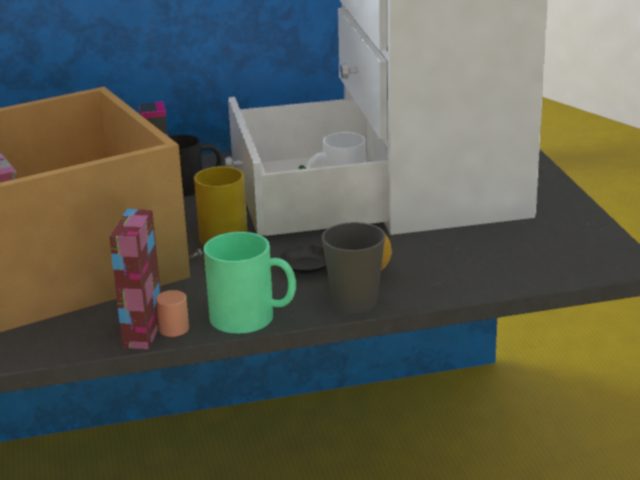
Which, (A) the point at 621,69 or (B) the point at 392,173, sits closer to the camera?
(B) the point at 392,173

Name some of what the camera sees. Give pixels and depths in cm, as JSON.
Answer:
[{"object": "cylinder", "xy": [172, 313], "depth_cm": 168.3}, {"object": "box", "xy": [136, 277], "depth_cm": 162.3}]

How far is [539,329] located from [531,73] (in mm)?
1079

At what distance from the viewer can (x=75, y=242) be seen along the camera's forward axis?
5.685 feet

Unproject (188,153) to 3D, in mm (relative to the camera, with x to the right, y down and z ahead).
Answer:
(-228, -150, 2087)

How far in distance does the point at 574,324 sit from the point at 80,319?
4.784 feet

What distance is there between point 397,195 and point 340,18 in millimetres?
368

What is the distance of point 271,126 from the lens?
7.143ft

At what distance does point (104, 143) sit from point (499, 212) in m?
0.67

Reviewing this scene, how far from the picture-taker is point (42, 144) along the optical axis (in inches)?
77.15

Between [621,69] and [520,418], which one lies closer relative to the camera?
[520,418]

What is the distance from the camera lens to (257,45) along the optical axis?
2.26 meters

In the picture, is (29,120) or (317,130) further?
(317,130)

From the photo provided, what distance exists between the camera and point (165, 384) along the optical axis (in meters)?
2.54

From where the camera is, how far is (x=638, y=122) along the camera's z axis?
12.878 ft

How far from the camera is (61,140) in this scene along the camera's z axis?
1974 mm

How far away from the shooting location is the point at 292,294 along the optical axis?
1.71 m

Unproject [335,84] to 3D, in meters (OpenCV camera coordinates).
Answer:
(0.030, -0.300, 2.330)
